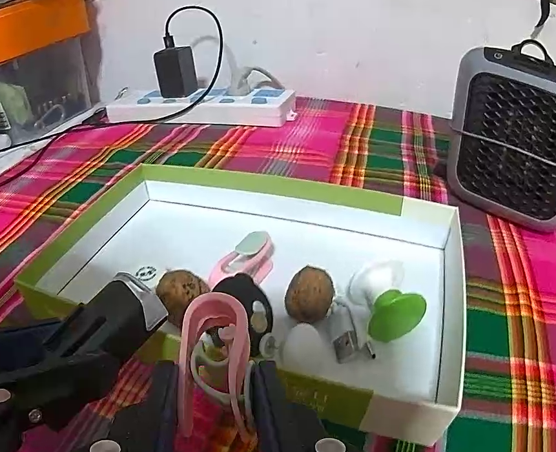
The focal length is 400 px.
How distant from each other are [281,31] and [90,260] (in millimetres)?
405

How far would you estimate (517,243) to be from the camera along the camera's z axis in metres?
0.267

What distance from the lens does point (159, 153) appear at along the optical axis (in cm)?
40.2

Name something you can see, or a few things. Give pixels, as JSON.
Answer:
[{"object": "green-rimmed white cardboard box", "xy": [451, 293]}, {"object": "pink looped plastic clip", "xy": [215, 351]}]

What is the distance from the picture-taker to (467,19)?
1.355 ft

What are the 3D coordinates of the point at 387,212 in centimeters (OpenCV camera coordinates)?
(7.2, -1.0, 25.6)

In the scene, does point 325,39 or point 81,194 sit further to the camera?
point 325,39

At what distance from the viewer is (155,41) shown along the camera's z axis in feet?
1.802

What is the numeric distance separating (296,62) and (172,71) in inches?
6.60

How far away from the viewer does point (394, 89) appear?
1.630 feet

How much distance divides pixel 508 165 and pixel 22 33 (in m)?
0.567

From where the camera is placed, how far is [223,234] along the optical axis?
27.6 cm

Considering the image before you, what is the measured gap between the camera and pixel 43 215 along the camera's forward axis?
0.313 metres

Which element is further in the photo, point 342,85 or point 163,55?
point 342,85

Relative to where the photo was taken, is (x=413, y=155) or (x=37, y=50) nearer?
(x=413, y=155)

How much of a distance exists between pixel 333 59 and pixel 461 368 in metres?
0.454

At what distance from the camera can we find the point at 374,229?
26.6cm

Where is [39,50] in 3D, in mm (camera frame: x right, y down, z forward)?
(-329, -269, 461)
